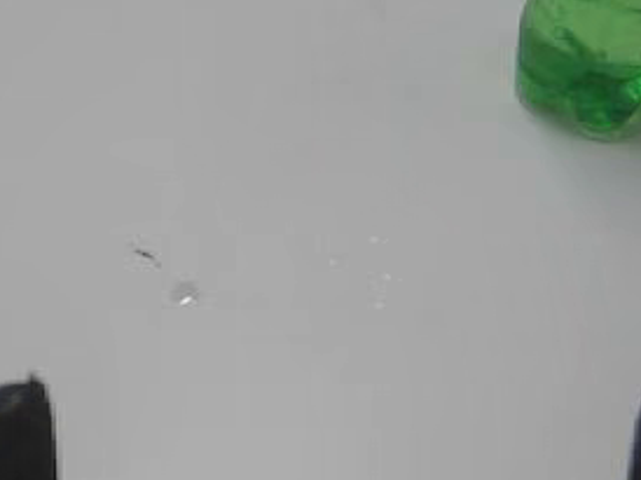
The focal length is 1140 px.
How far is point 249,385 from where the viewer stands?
373 mm

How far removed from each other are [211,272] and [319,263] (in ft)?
0.12

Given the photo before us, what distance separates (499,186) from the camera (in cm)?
41.9

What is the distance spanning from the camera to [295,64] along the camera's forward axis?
0.45m

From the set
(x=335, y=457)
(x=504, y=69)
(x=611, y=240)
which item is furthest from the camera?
(x=504, y=69)

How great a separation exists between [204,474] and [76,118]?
0.504ft

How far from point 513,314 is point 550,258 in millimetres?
27

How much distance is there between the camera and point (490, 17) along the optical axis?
46.9 cm

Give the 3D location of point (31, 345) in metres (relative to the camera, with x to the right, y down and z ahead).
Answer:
(-0.095, 0.034, 0.380)

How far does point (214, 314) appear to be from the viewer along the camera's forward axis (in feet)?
1.27

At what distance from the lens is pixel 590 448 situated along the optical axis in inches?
14.20

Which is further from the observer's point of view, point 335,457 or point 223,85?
point 223,85

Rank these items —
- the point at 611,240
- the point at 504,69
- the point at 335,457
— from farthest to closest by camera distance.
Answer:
the point at 504,69
the point at 611,240
the point at 335,457

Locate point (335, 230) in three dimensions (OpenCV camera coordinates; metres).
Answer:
(0.005, -0.003, 0.407)

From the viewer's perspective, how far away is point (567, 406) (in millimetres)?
369

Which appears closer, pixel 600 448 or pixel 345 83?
pixel 600 448

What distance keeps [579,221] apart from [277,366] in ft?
0.40

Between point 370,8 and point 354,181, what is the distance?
3.61 inches

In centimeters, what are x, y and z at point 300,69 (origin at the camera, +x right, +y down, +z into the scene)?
(-0.8, -6.8, 45.2)

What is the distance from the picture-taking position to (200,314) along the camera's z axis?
1.270ft

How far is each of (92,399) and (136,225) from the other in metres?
0.07

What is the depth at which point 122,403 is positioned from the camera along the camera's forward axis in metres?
0.37
